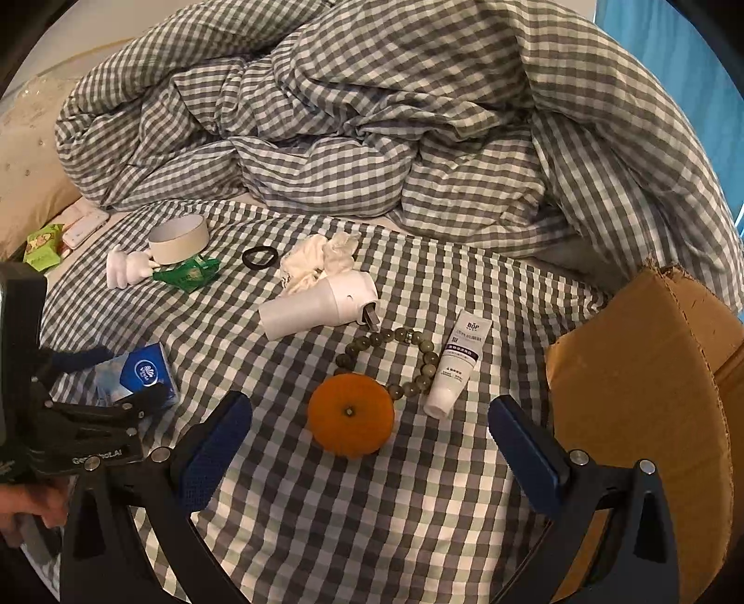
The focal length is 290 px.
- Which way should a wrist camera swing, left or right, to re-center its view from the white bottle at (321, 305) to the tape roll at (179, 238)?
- Left.
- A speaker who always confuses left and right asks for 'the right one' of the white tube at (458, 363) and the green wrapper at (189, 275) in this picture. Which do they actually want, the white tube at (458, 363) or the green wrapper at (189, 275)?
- The green wrapper.
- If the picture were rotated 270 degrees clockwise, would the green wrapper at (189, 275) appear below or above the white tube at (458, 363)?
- Below.
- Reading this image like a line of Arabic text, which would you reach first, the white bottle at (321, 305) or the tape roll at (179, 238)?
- The white bottle.
